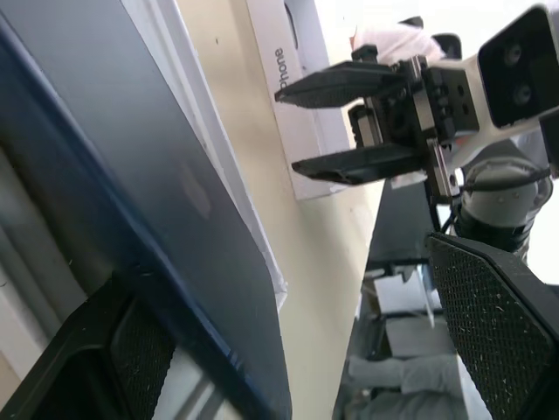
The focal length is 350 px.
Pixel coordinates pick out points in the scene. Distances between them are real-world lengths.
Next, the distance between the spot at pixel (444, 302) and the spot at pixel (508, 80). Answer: 12 cm.
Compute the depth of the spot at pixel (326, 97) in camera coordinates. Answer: 17 cm.
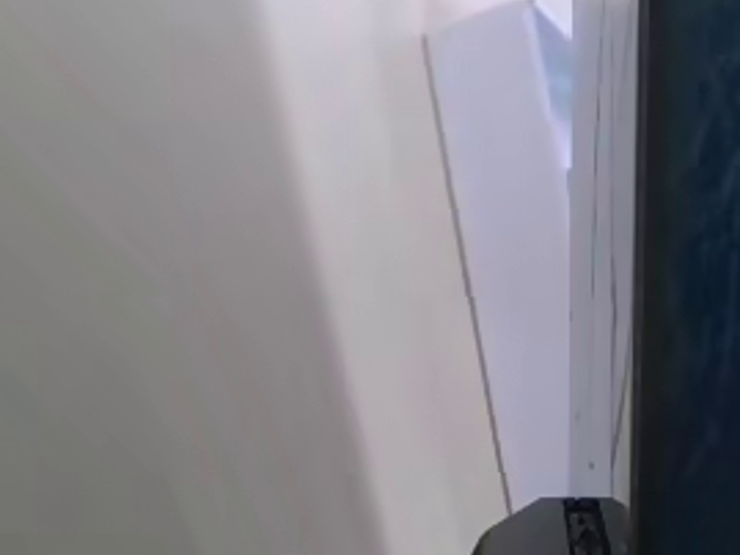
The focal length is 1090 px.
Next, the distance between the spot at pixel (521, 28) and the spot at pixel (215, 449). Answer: 12 cm.
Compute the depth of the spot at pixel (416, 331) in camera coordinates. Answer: 19 cm.
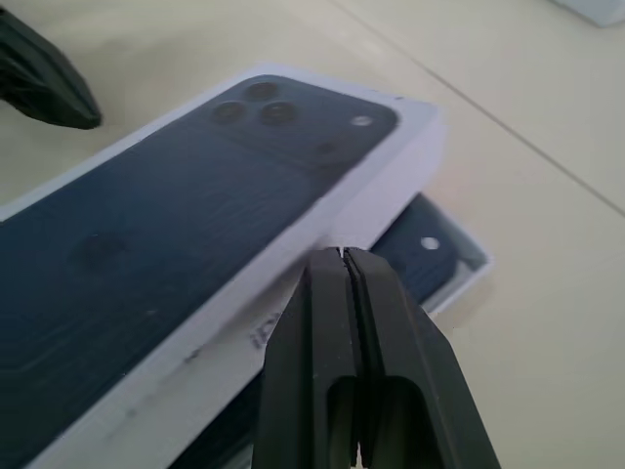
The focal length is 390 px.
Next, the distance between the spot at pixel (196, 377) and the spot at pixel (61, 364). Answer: 3 cm.
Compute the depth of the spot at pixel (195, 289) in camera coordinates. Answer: 9 cm.
